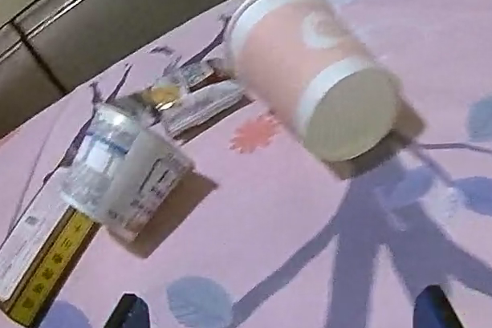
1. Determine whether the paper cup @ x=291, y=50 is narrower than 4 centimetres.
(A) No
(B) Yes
A
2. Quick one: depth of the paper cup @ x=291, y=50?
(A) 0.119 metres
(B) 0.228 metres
B
